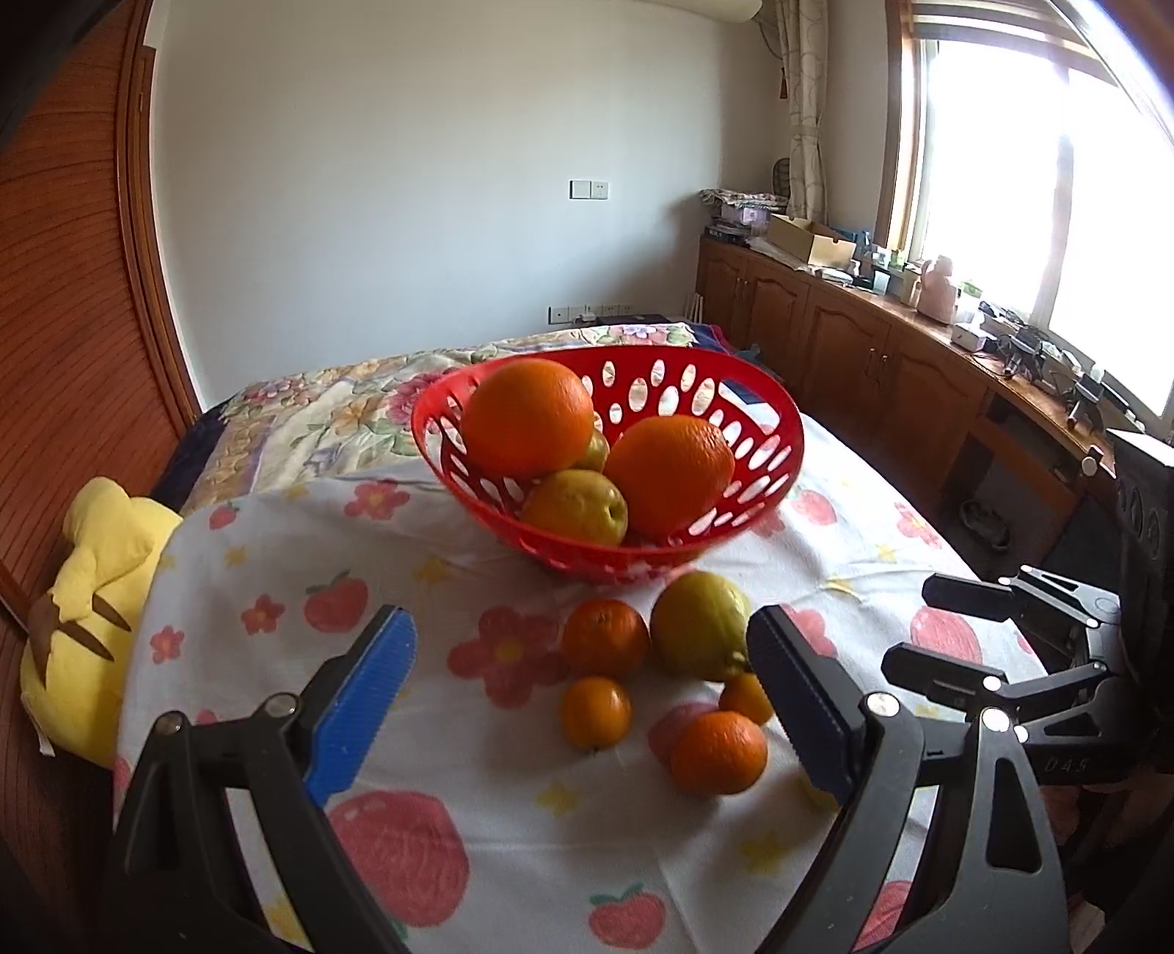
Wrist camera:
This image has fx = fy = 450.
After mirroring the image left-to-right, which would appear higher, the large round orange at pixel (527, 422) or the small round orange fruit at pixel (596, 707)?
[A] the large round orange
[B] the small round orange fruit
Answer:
[A] the large round orange
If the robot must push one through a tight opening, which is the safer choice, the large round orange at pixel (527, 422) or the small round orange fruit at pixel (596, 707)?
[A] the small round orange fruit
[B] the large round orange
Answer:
[A] the small round orange fruit
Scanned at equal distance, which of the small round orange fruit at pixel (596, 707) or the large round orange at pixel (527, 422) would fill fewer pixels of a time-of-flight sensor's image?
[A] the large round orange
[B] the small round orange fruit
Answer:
[B] the small round orange fruit
